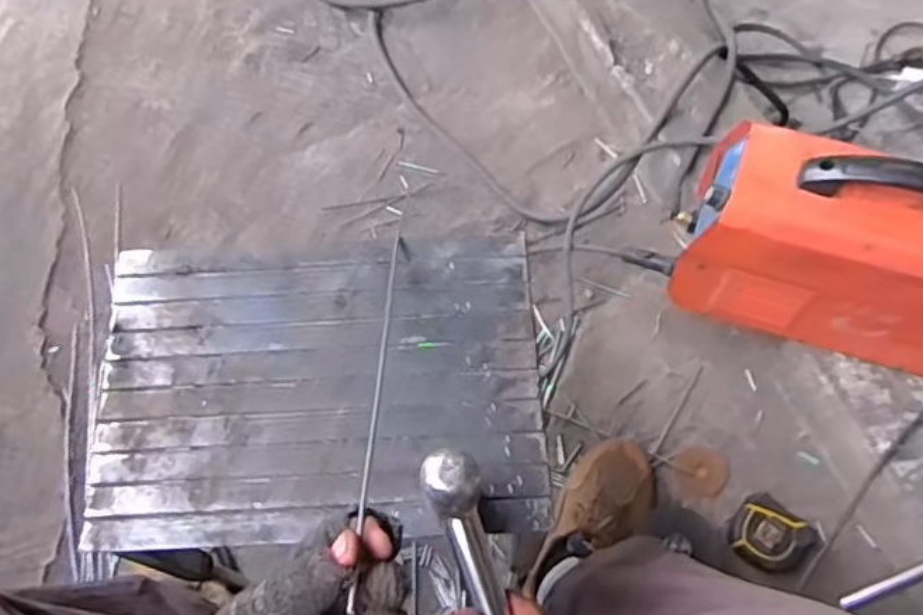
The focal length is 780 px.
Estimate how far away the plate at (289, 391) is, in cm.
61.7
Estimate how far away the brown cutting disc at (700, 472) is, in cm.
96.9
